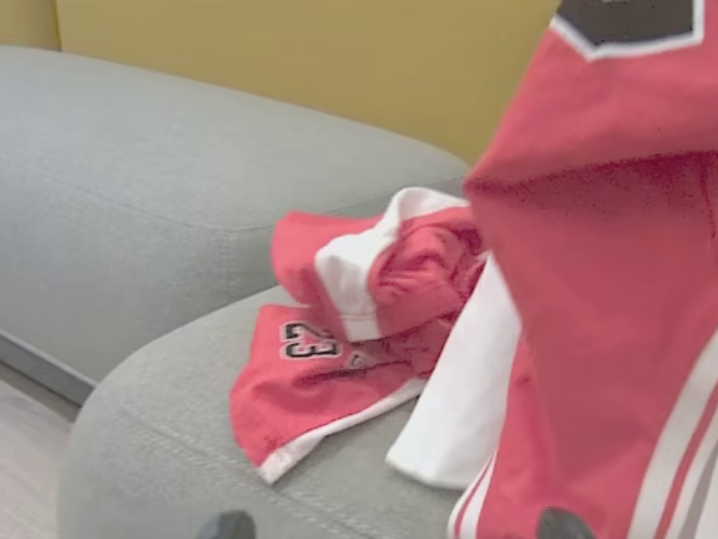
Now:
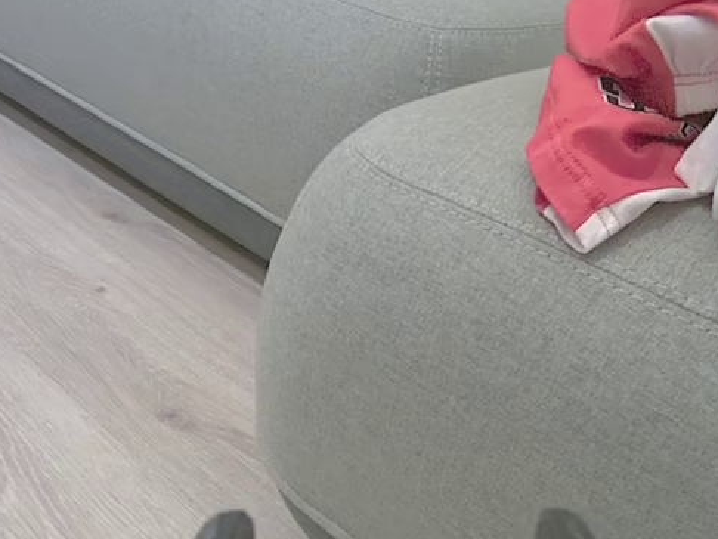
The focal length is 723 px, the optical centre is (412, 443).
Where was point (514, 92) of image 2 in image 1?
[243, 326]
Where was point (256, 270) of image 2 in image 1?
hidden
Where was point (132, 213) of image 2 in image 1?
out of view
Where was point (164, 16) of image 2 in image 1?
out of view
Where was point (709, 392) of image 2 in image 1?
out of view
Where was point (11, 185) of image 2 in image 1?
out of view
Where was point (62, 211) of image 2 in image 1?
out of view
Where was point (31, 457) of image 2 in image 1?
out of view
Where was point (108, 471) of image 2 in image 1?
out of view
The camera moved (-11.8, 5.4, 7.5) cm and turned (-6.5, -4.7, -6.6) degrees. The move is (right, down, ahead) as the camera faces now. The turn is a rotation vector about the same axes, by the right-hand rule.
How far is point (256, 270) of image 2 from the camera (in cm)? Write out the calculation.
Match in image 1: hidden, so can't triangulate
Depth by eye ≈ 91.2 cm
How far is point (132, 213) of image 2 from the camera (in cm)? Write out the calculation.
Match in image 1: out of view, so can't triangulate
Depth by eye ≈ 98.0 cm
